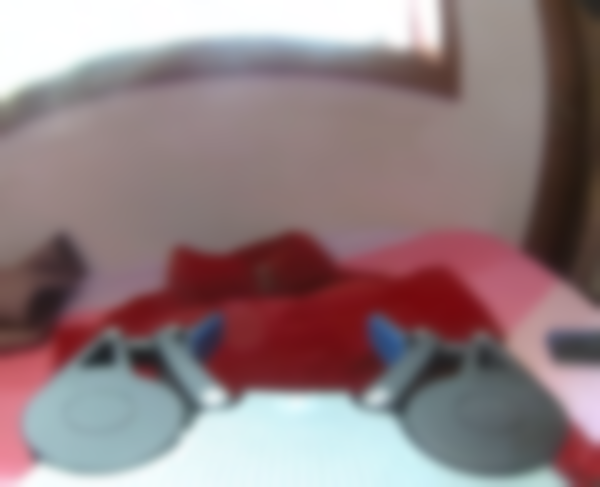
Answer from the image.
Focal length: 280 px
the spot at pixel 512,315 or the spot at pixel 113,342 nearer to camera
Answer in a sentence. The spot at pixel 113,342 is in front.
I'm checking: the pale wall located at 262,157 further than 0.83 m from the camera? no
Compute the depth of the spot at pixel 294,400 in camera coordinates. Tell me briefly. Around 0.058 m.
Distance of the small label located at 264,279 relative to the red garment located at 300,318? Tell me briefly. Roughly 0.133 m in a straight line.
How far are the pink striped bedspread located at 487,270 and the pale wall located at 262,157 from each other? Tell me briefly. Roughly 0.493 m.
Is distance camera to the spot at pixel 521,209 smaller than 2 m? yes
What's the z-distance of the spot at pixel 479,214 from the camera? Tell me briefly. Looks like 0.696 m.
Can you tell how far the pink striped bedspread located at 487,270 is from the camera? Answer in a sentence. I'd say 0.463 m.
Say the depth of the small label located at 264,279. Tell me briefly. 0.376 m, roughly.
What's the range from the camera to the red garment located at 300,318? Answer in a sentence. That's 0.253 m.
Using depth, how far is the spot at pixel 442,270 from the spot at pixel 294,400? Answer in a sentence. That's roughly 0.368 m.
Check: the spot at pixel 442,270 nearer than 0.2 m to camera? no
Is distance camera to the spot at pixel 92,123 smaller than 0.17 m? no
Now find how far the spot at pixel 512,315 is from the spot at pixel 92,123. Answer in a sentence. I'd say 0.786 m.
